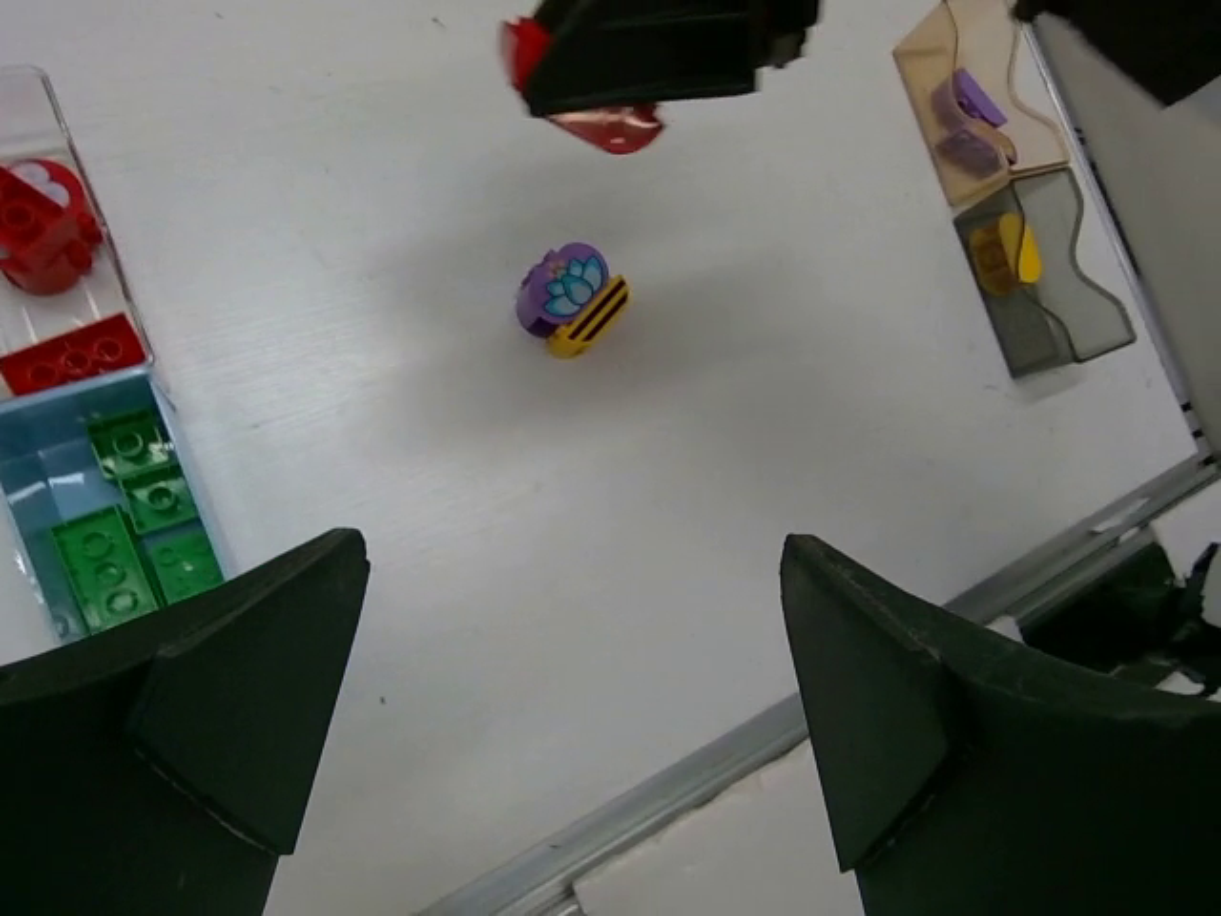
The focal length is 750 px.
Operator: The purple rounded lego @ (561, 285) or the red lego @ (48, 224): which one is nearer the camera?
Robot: The red lego.
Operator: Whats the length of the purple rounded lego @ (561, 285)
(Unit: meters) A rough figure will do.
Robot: ~0.07m.
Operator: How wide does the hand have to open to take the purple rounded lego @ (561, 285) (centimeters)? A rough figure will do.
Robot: ~4cm.
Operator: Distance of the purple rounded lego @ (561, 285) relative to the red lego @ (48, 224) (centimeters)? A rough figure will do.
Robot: ~28cm.
